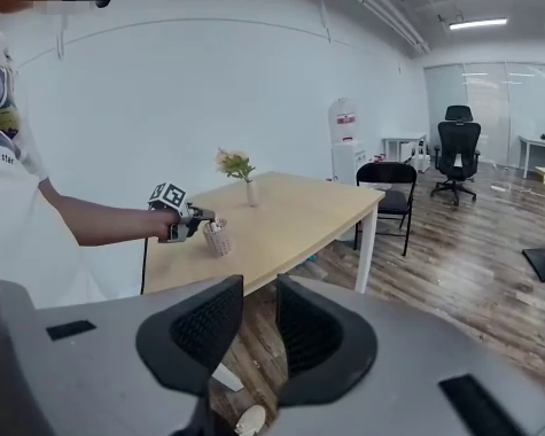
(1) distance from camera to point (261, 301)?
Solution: Looks like 122.0 cm.
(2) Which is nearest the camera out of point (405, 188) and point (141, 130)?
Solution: Looks like point (141, 130).
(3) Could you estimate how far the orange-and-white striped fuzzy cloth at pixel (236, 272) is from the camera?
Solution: This photo doesn't show any orange-and-white striped fuzzy cloth.
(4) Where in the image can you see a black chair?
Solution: (388, 177)
